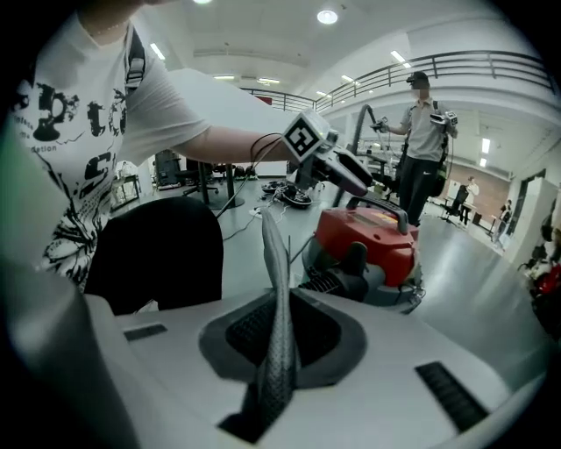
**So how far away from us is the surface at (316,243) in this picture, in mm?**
277 mm

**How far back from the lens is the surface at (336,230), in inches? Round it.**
9 in

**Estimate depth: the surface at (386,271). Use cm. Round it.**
17 cm

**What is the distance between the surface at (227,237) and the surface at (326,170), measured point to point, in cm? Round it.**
92 cm

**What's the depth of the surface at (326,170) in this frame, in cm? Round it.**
23 cm

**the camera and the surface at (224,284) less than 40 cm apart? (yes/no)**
No

